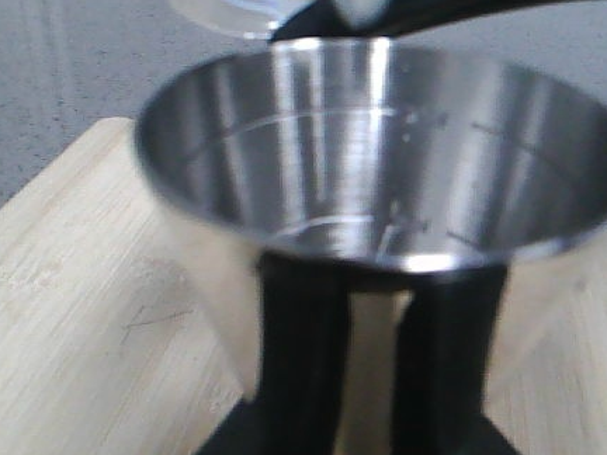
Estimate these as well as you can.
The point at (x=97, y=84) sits 39.6 centimetres from the camera.
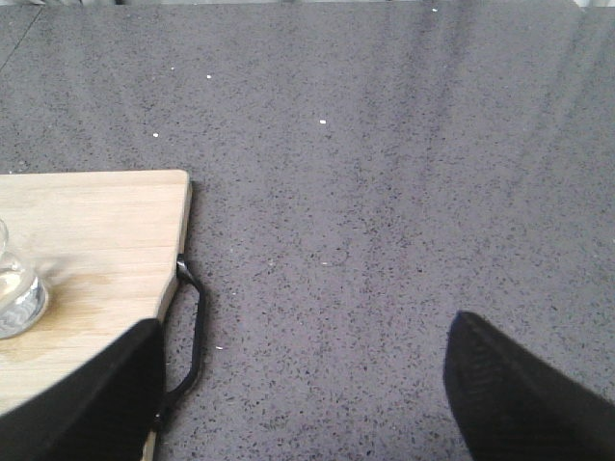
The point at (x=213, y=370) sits 28.7 centimetres from the camera.
